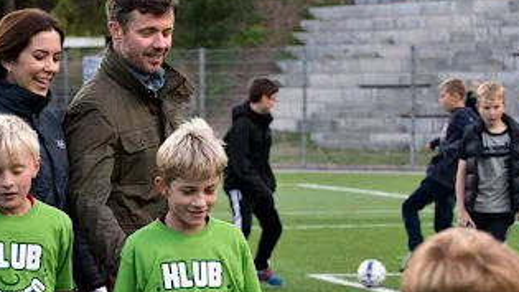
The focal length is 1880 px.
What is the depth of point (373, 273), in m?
16.281
